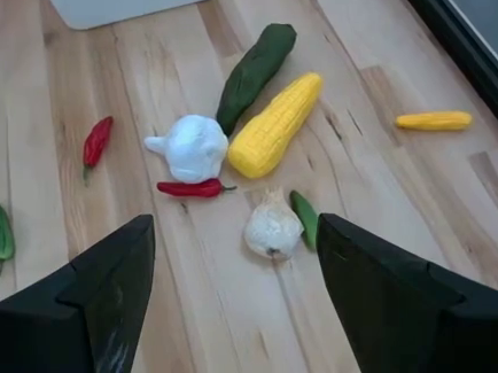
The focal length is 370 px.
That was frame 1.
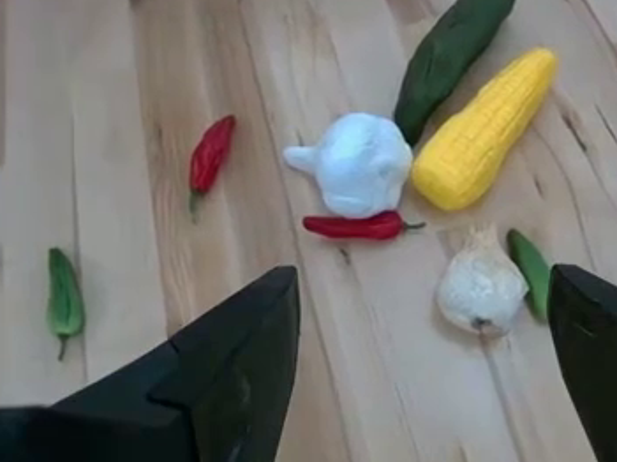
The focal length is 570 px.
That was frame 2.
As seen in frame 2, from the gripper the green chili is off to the left.
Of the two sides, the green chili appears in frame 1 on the left.
